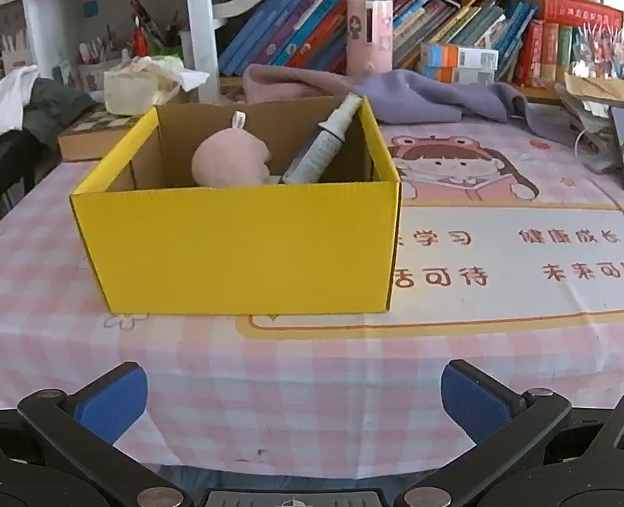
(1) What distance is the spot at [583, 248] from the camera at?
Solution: Maybe 0.434 metres.
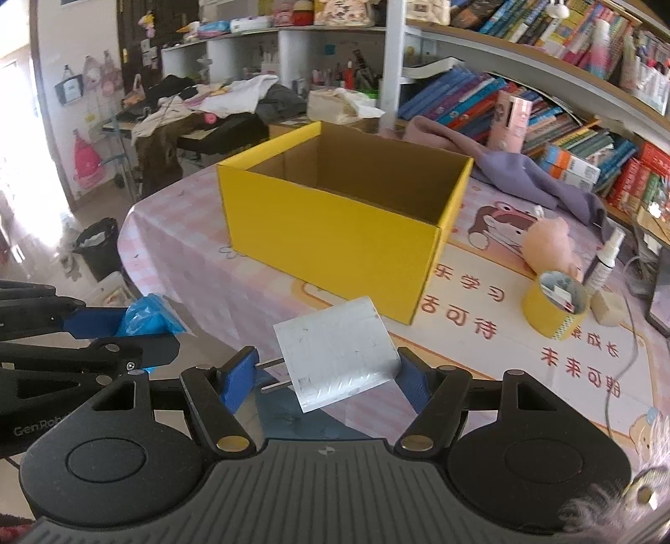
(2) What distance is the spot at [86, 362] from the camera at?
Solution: Maybe 0.097 metres.
